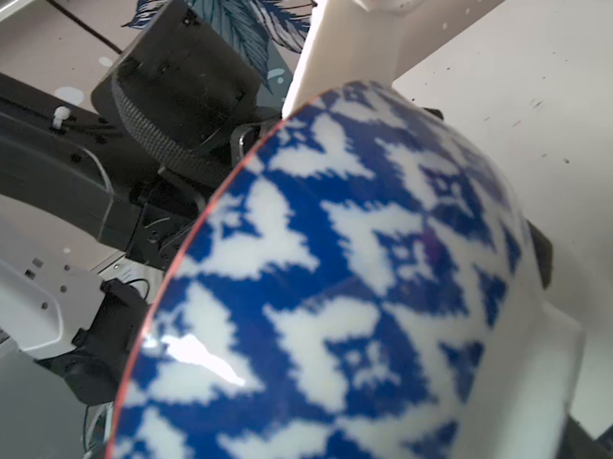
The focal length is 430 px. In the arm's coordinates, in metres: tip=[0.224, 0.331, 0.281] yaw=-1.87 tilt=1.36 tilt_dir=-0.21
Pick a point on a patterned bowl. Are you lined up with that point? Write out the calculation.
Patterned bowl: at (337, 320)
Where the gripper would land, going straight down: (351, 412)
Gap right in the picture ~ 0.016 m, ignoring height (the point only appears left of the landing spot because of the viewpoint)
Gap up in the picture ~ -0.009 m, ignoring height (the point only appears above the landing spot because of the viewpoint)
Picture right, in the arm's axes = (cos(yaw), sin(yaw)) = (cos(-1.87), sin(-1.87)) = (-0.295, -0.956)
Picture up, in the arm's axes = (-sin(yaw), cos(yaw)) = (0.956, -0.295)
Move = gap right * picture right + gap up * picture up = 0.016 * (-0.295, -0.956) + (-0.009) * (0.956, -0.295) = (-0.013, -0.013) m
New position = tip + move = (0.224, 0.331) + (-0.013, -0.013) = (0.211, 0.318) m
Length of the move = sqrt((-0.013)**2 + (-0.013)**2) = 0.018 m
Lined up (within 0.02 m)? 0.018 < 0.02, so yes
